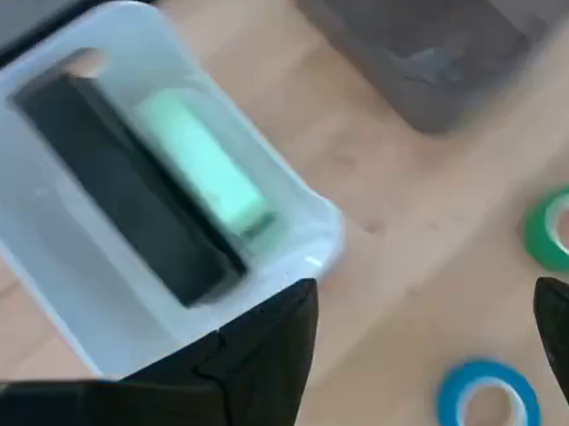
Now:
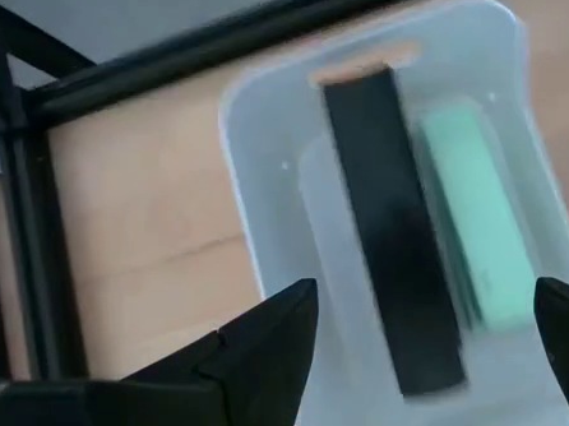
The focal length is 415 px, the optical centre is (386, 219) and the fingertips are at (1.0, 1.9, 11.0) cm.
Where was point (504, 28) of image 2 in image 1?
[153, 19]
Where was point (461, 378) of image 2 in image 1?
[226, 272]
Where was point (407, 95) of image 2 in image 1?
[118, 96]
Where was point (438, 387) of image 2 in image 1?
[207, 288]
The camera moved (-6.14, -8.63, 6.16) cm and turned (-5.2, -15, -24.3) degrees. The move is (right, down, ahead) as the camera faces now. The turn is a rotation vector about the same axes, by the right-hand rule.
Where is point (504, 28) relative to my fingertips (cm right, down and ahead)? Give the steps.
Same point in image 1: (153, 19)
Lens distortion: small
With the camera's turn undone = (153, 19) rotated by (5.2, 15, 24.3) degrees = (372, -66)
Disparity in x = 372 - 504 = -132 px
Pixels from centre = 372 - 386 = -14 px
Depth = (focal length × move right - pixels from centre × move ahead) / disparity = (415 × (-6.14) - (-14) × 6.16) / (-132) = (-2548.1 - (-86.24)) / (-132) = -2461.86 / (-132) = 18.7 cm
Right of the camera = (x - centre x) × depth / focal length = (504 - 386) × 18.7 / 415 = 5.3 cm
Down from the camera = (y - centre y) × depth / focal length = (28 - 219) × 18.7 / 415 = -8.6 cm
Offset = (right, down, depth) - fingertips = (5.3, -8.6, 18.7) - (1.0, 1.9, 11.0) = (4.3, -10.5, 7.7) cm
If I closed now, would that point be between the fingertips? no
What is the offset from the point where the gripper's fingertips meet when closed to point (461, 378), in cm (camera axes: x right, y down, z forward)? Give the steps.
Same point in image 1: (226, 272)
Lens distortion: small
With the camera's turn undone = (226, 272) rotated by (5.2, 15, 24.3) degrees = (340, 189)
Disparity in y = 189 - 378 = -189 px
Pixels from centre = 189 - 219 = -30 px
Depth = (focal length × move down - pixels from centre × move ahead) / disparity = (415 × (-8.63) - (-30) × 6.16) / (-189) = (-3581.45 - (-184.8)) / (-189) = -3396.65 / (-189) = 18.0 cm
Right of the camera = (x - centre x) × depth / focal length = (461 - 386) × 18.0 / 415 = 3.3 cm
Down from the camera = (y - centre y) × depth / focal length = (378 - 219) × 18.0 / 415 = 6.9 cm
Offset = (right, down, depth) - fingertips = (3.3, 6.9, 18.0) - (1.0, 1.9, 11.0) = (2.3, 5.0, 7.0) cm
If I closed now, would that point be between the fingertips? no
